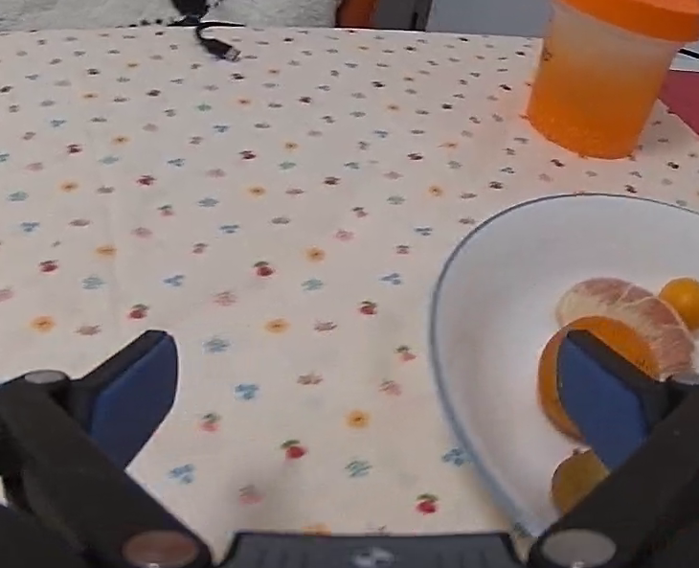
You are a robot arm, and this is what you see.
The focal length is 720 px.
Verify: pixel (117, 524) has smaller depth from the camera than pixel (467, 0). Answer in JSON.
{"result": true}
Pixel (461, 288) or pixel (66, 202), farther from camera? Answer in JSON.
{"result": "pixel (66, 202)"}
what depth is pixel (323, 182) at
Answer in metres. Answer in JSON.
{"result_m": 0.342}
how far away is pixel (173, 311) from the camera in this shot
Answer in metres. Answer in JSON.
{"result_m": 0.262}
